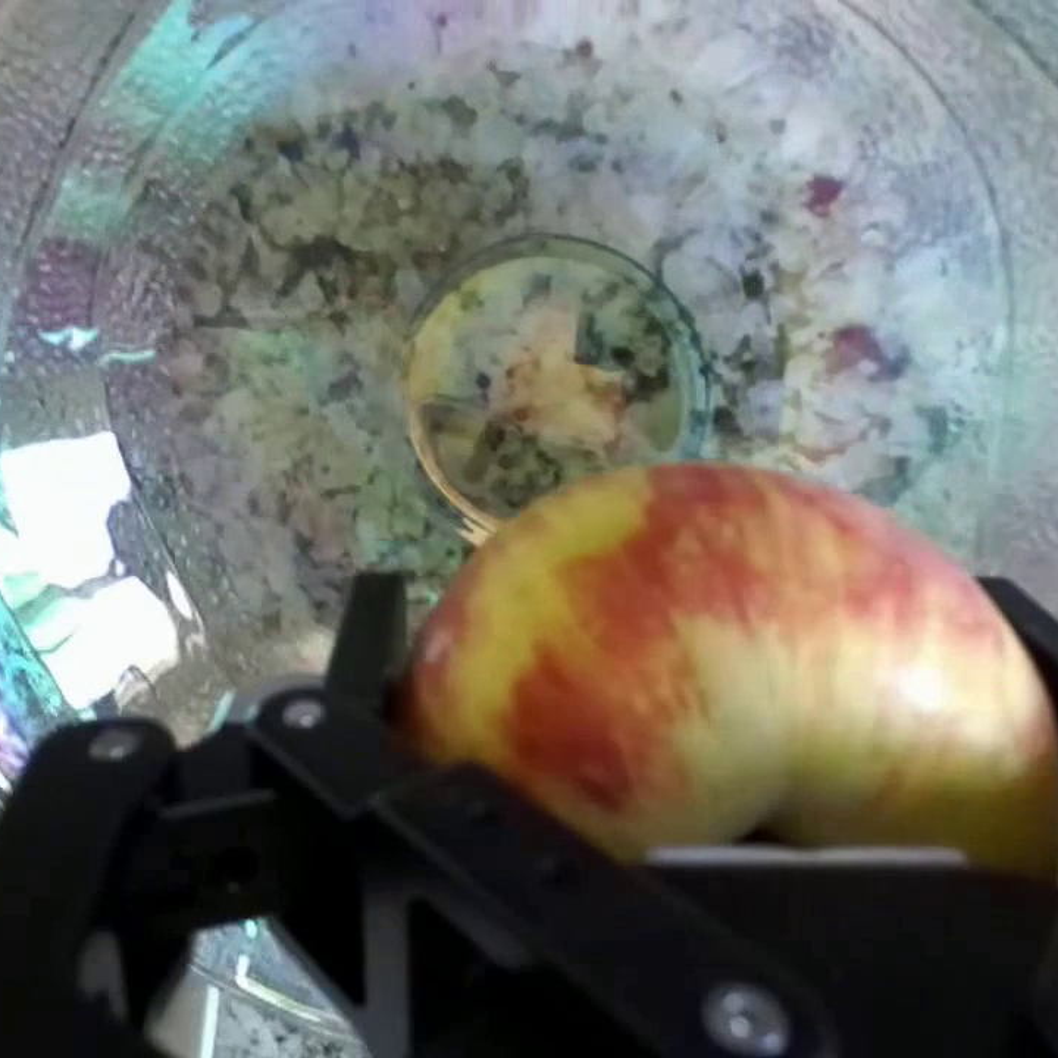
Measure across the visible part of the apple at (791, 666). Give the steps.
True span ≈ 7.2 cm
Edges: (415, 648), (1039, 678)
Span in the image = √((1039 − 415)² + (678 − 648)²) = 625 px
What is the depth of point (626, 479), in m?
0.13
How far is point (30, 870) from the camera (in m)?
0.09
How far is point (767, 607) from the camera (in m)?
0.12
